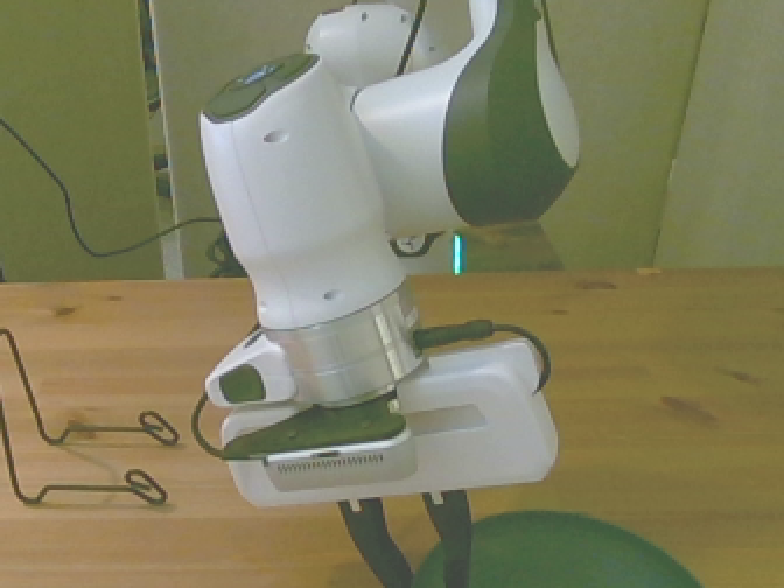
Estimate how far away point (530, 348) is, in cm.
48.5
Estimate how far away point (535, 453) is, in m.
0.493
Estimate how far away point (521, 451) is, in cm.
49.5
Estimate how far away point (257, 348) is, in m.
0.528
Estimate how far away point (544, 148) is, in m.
0.478
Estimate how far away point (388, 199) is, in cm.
52.1
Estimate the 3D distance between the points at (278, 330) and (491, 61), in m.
0.181
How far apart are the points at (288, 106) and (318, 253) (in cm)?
7.5
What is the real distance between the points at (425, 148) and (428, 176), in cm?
1.5
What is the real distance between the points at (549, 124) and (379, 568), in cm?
28.7
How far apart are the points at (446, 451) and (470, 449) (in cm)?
1.4
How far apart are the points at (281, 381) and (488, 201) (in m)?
0.150
